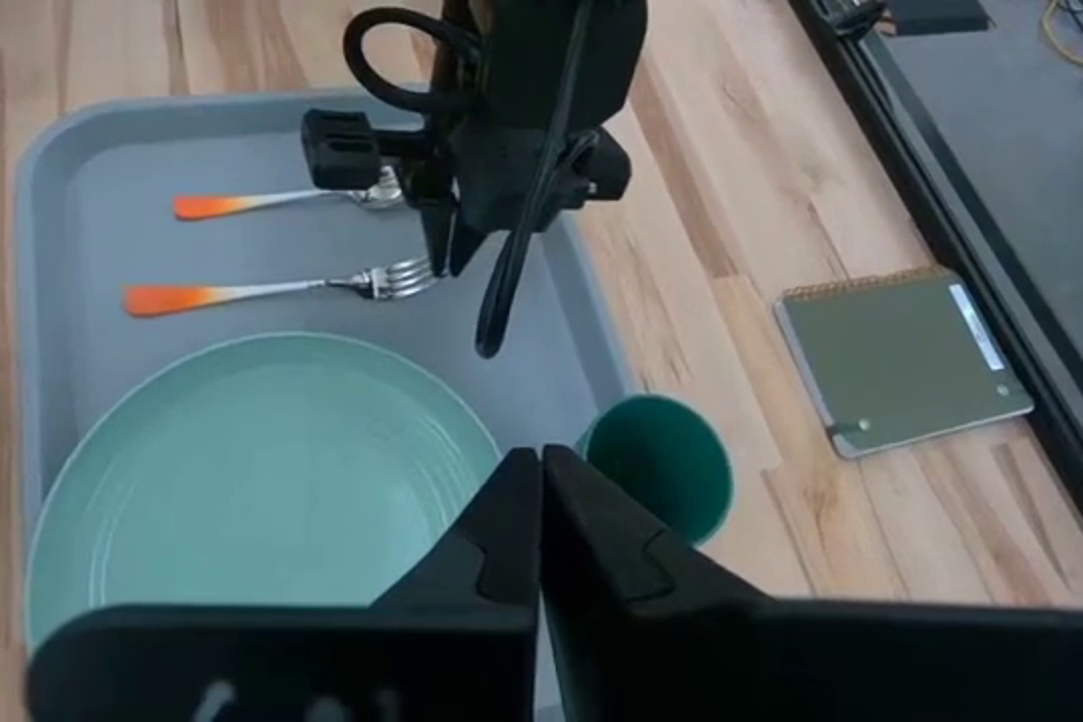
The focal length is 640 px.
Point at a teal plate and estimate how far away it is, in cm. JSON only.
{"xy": [265, 484], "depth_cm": 37.6}
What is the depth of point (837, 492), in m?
0.455
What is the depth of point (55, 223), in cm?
41.8
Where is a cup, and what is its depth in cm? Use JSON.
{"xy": [652, 444], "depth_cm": 36.1}
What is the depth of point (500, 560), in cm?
6.6
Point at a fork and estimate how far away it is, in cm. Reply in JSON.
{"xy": [394, 281], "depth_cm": 45.4}
